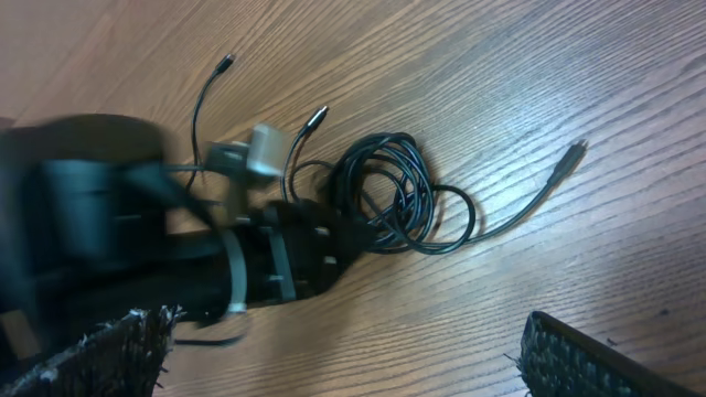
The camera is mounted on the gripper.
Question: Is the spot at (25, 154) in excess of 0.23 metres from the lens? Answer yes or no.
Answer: No.

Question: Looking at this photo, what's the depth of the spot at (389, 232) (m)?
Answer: It's about 0.333 metres away.

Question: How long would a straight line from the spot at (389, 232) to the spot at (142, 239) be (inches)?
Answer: Approximately 8.3 inches.

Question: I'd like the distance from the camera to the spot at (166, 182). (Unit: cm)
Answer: 16.5 centimetres or so.

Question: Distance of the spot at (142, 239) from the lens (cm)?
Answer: About 17.2 centimetres.

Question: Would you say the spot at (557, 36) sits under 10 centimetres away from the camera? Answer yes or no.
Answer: No.

